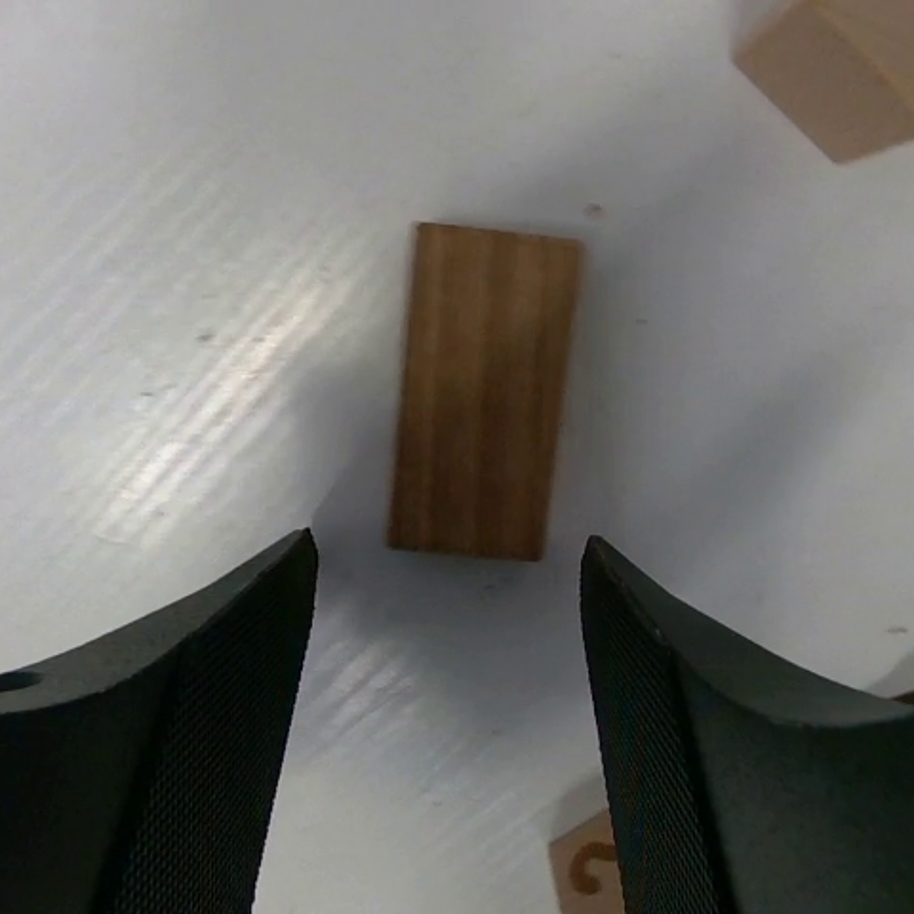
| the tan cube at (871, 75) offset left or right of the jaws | right: 66 millimetres |
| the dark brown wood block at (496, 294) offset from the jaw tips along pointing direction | 24 millimetres |
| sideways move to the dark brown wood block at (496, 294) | right: 10 millimetres |
